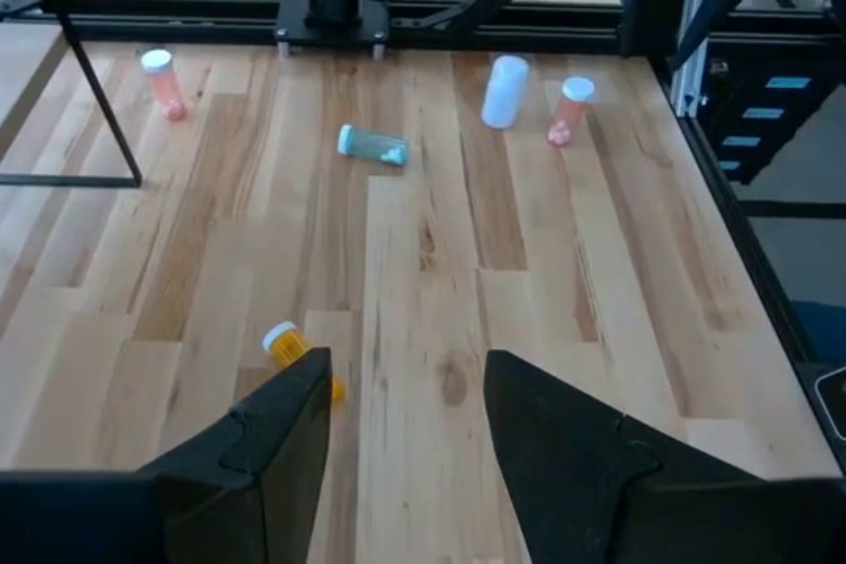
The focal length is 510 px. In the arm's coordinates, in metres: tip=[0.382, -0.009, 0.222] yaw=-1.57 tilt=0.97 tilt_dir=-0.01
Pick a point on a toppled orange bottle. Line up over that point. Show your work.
Toppled orange bottle: pixel (285, 343)
Going straight down, the gripper lands at: (387, 545)
Gap right in the image ≈ -0.067 m
Gap up in the image ≈ 0.120 m
Image right, in the arm's axes = (cos(yaw), sin(yaw)) = (cos(-1.57), sin(-1.57)) = (0.001, -1.000)
Image up, in the arm's axes = (-sin(yaw), cos(yaw)) = (1.000, 0.001)
Move = gap right × image right + gap up × image up = -0.067 × (0.001, -1.000) + 0.120 × (1.000, 0.001) = (0.120, 0.067) m
Goal = tip + move = (0.382, -0.009) + (0.120, 0.067) = (0.502, 0.058) m
Distance to move = √(0.120² + 0.067²) = 0.137 m
Lined up to begin with (within 0.02 m)? 0.137 ≥ 0.02, so no
